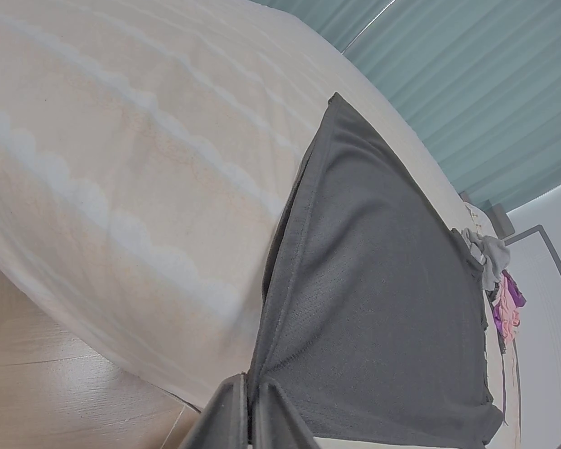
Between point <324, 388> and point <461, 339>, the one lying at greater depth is point <461, 339>.
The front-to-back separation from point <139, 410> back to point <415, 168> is 10 inches.
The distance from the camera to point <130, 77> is 6 inches.
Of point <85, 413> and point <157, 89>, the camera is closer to point <157, 89>.
